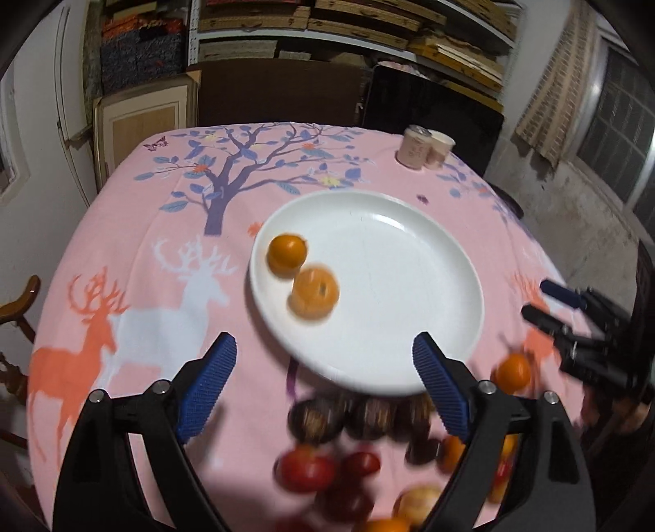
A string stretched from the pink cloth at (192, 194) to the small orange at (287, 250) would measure 8.3 inches.
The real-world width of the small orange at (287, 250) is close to 1.5 inches.
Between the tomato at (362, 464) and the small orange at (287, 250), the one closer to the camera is the tomato.
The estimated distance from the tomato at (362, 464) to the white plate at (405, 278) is 8.2 inches.
